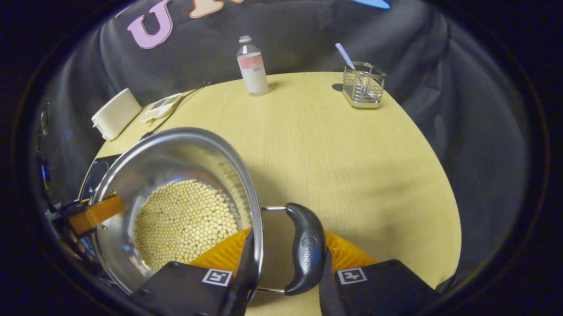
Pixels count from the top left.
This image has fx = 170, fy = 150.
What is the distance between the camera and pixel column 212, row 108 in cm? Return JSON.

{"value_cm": 41.4}

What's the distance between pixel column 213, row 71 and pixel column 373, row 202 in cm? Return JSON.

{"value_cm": 68.7}

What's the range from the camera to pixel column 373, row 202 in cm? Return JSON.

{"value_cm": 20.5}

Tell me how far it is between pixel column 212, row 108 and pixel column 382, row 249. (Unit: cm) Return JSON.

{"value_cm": 50.8}

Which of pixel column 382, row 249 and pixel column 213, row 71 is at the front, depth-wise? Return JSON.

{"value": "pixel column 382, row 249"}

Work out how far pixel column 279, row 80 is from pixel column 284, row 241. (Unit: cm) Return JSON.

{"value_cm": 51.0}

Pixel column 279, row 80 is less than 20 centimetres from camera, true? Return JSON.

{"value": false}

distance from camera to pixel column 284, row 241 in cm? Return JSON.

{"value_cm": 18.6}

